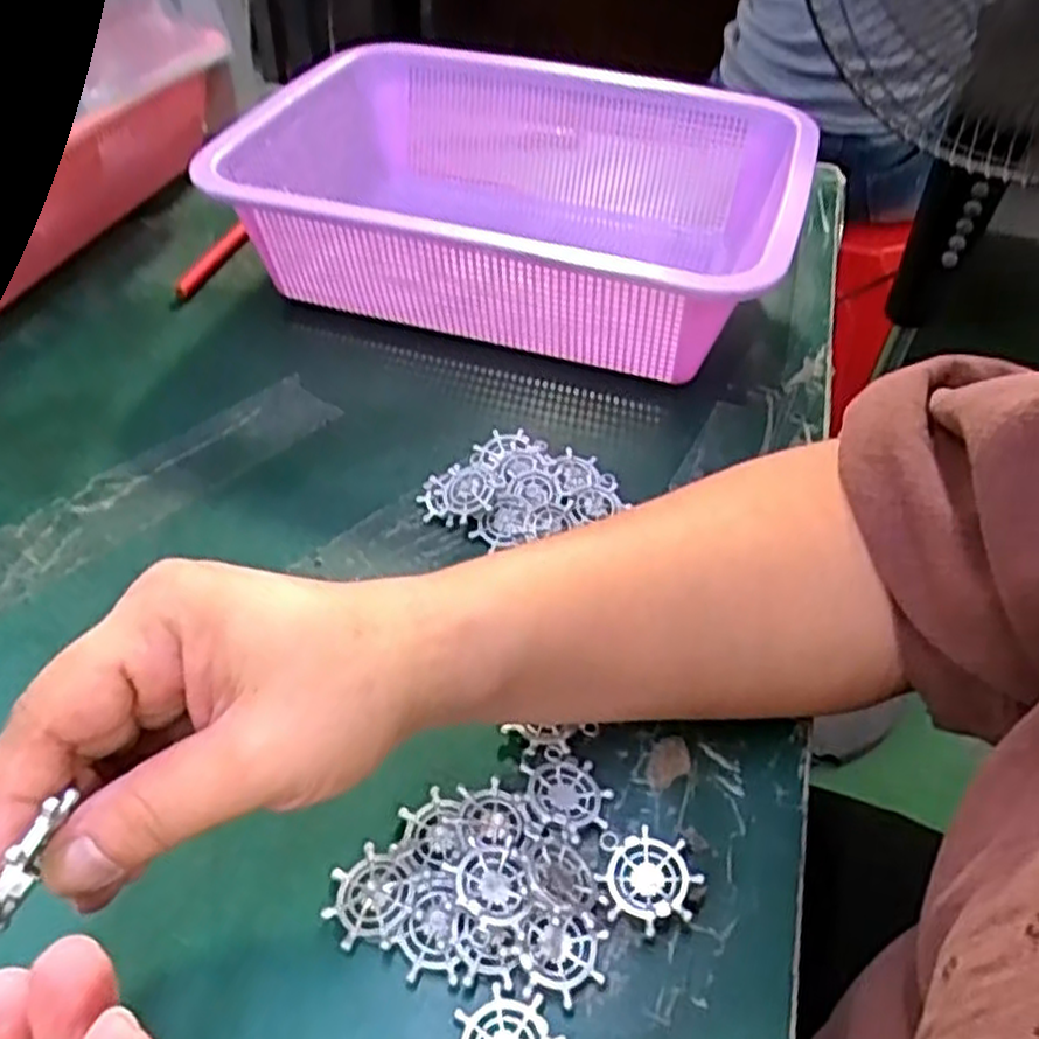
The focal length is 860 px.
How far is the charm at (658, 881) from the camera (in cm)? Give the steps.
Edges: (684, 840), (647, 937)
True span ~ 3.3 cm
Span in pixels = sqrt((684 - 647)**2 + (937 - 840)**2) = 104 px
Depth = focal length * true span / span in pixels = 860 * 3.3 / 104 = 27.3 cm
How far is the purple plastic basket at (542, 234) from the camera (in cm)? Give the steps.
Edges: (213, 139), (789, 266)
True span ~ 33.5 cm
Span in pixels = sqrt((789 - 213)**2 + (266 - 139)**2) = 590 px
Depth = focal length * true span / span in pixels = 860 * 33.5 / 590 = 48.8 cm
